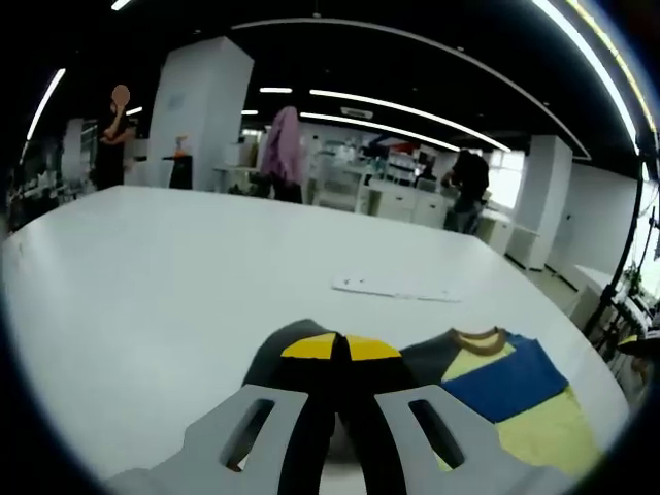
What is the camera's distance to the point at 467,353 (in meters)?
0.277

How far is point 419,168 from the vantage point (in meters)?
5.022

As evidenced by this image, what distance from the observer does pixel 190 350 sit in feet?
0.695

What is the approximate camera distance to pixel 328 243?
0.610m

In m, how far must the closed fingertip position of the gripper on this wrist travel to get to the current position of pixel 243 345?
0.196

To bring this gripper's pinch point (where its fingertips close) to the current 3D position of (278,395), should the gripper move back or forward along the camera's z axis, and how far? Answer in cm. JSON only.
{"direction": "back", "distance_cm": 6.8}

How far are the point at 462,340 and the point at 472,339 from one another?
28 millimetres

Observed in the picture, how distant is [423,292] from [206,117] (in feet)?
9.191

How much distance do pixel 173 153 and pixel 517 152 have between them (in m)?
6.721

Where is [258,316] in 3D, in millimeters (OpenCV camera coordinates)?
(-125, 113, 310)

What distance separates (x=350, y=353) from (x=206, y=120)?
2.878 metres

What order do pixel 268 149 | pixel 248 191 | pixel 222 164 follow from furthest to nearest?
pixel 248 191
pixel 222 164
pixel 268 149

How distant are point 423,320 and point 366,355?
1.068 feet

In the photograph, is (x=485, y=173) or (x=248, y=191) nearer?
(x=485, y=173)

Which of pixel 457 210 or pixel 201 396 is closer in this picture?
pixel 201 396

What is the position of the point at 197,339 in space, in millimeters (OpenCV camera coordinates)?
(-193, 132, 231)

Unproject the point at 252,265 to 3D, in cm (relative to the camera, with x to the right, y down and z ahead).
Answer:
(-18.5, 4.8, 44.0)

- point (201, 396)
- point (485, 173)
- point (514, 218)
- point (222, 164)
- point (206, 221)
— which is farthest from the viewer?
point (514, 218)

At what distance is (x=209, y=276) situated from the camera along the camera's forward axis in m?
0.367

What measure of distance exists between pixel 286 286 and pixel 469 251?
72.8 cm

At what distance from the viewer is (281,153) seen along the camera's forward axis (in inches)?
59.91

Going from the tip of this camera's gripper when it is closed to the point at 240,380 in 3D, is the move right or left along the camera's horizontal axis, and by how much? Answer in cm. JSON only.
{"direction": "left", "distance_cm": 11.2}

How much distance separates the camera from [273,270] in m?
0.439

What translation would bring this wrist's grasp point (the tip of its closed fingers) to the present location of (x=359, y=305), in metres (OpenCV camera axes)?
(0.039, 0.062, 0.256)

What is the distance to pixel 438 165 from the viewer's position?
216.59 inches

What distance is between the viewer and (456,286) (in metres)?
0.495

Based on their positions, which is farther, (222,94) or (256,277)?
(222,94)
